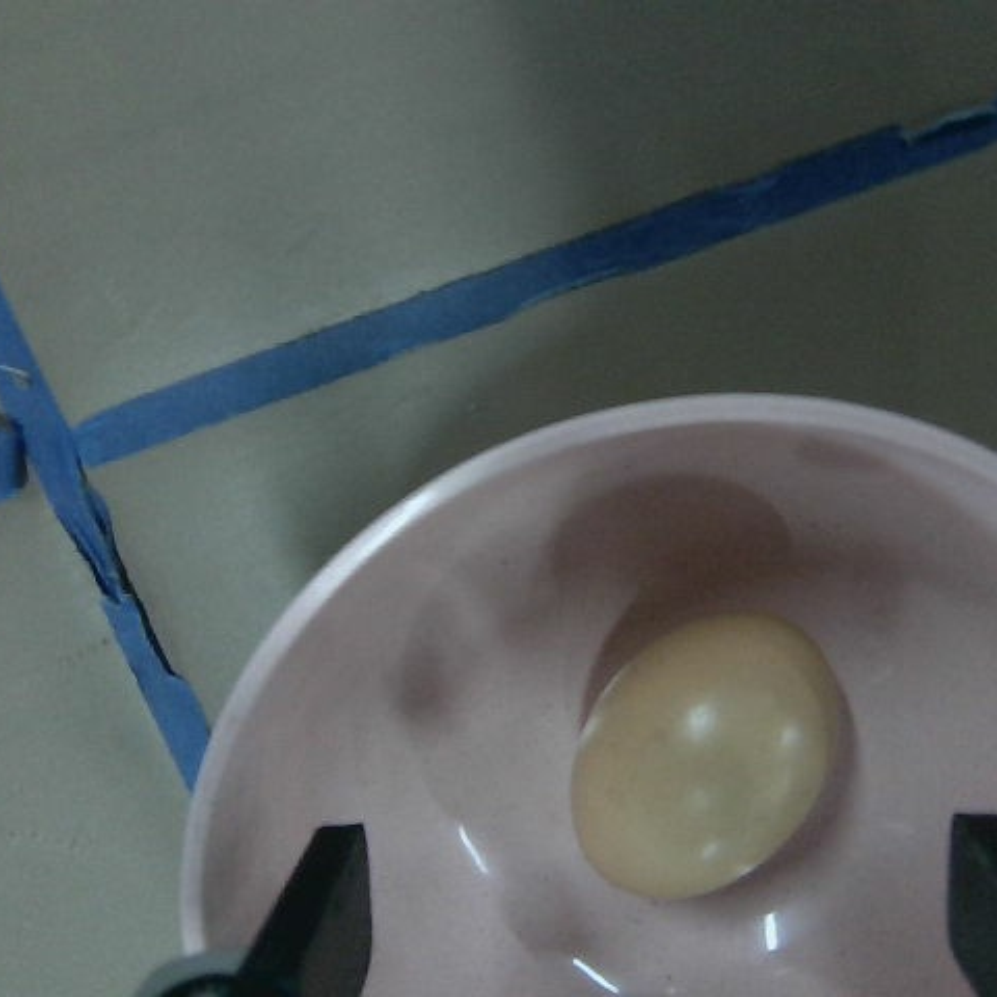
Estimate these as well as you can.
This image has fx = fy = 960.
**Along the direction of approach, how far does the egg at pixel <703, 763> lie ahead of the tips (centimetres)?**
~1.1 centimetres

